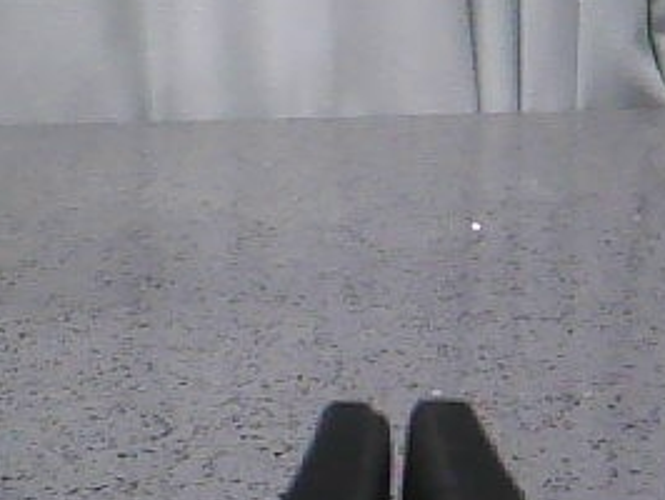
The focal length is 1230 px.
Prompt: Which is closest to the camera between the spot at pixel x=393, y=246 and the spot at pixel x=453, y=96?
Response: spot at pixel x=393, y=246

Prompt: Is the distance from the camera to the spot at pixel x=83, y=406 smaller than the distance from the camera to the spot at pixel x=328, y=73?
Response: yes

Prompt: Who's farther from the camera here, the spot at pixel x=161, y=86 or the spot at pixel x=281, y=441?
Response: spot at pixel x=161, y=86

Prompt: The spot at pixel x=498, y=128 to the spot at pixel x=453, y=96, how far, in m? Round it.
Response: 0.05

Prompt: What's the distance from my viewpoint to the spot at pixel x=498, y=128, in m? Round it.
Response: 0.69

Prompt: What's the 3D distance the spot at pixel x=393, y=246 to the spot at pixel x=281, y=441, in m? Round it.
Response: 0.17

